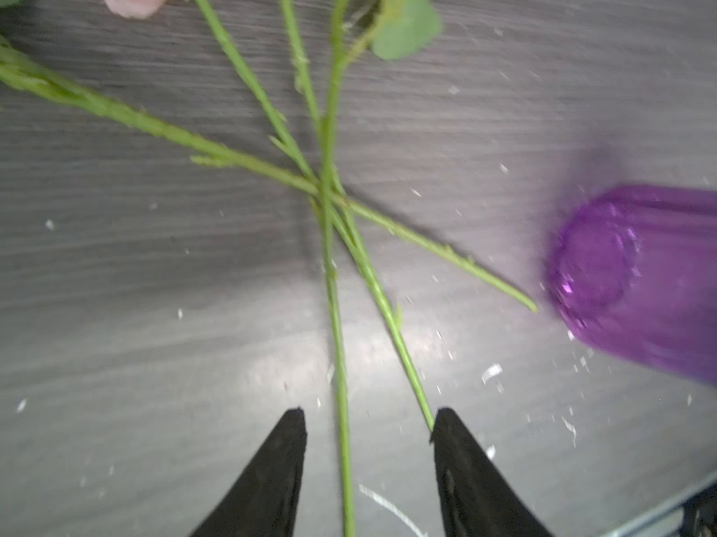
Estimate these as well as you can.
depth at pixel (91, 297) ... 13.3cm
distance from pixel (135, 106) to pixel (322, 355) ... 13.7cm
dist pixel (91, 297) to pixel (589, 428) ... 34.6cm
